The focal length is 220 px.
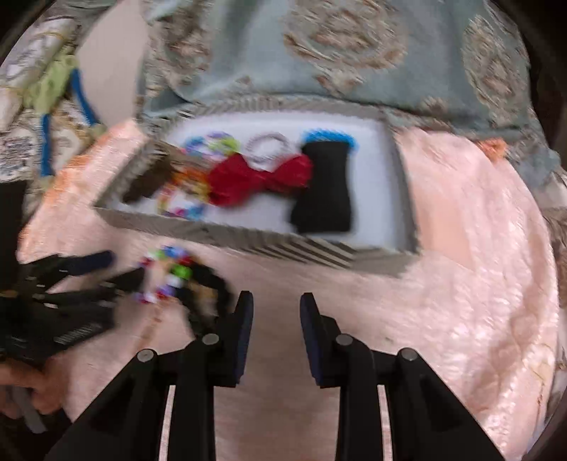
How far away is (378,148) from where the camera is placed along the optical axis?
21.9 cm

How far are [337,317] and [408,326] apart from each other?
50mm

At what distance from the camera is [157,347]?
0.123 metres

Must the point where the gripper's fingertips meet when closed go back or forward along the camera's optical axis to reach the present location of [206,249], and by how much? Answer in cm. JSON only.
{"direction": "forward", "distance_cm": 3.9}

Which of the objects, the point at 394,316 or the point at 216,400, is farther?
the point at 394,316

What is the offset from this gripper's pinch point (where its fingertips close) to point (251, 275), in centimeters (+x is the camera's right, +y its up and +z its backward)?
(-1.7, 1.3, -2.2)

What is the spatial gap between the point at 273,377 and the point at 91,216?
29.4cm

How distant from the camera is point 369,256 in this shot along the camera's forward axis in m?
0.123

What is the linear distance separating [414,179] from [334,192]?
12.3cm

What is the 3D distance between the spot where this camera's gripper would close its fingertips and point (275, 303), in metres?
0.009

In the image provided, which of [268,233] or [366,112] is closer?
[268,233]

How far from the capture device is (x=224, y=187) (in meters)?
0.173

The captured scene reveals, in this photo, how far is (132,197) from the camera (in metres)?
0.206

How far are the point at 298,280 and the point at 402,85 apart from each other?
33.2cm

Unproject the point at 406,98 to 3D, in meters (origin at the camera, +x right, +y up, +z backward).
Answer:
(0.206, 0.223, -0.233)

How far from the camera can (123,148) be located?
0.334 m

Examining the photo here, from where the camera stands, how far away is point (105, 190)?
0.691 feet

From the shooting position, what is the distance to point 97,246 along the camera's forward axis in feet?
0.609

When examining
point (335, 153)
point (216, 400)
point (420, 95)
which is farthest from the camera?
point (420, 95)

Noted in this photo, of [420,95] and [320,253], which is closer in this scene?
[320,253]

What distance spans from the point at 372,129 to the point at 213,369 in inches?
12.00

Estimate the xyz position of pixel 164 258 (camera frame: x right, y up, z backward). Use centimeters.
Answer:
(-9.4, -1.4, -16.9)

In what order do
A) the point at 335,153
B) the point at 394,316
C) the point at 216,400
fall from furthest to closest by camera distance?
1. the point at 335,153
2. the point at 394,316
3. the point at 216,400

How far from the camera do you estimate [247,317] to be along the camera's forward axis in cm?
9.8

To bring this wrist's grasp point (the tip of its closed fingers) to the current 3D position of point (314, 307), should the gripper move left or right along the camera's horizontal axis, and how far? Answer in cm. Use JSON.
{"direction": "right", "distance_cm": 1.9}

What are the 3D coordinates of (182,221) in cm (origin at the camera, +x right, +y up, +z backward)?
(-6.5, 1.5, -14.5)

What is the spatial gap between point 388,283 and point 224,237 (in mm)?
120
